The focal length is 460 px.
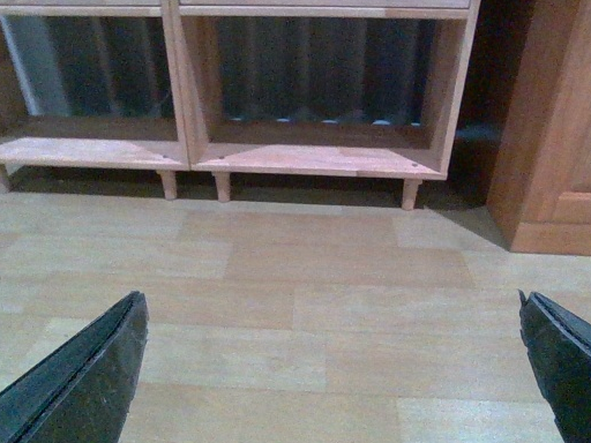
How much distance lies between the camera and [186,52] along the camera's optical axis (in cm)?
99.3

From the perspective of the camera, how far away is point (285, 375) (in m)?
0.731

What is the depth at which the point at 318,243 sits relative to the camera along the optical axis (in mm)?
1002

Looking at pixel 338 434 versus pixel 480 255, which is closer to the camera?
pixel 338 434

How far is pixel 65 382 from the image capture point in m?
0.072

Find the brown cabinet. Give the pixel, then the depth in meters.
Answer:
(582, 98), 0.821 meters

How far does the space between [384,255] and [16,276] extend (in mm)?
745

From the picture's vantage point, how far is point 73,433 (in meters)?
0.074

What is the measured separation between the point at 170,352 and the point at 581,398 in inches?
29.59

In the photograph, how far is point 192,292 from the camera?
88.2cm

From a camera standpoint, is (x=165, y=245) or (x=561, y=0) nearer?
(x=561, y=0)

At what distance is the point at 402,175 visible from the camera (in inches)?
42.13

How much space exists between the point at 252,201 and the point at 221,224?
11.6 centimetres

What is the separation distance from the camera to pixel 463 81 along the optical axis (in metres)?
0.961

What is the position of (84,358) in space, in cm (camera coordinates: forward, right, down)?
(7.7, -3.5, 2.3)

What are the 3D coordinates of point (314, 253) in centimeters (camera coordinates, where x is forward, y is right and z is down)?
(97.7, 4.0, 6.6)

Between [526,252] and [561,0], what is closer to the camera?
[561,0]
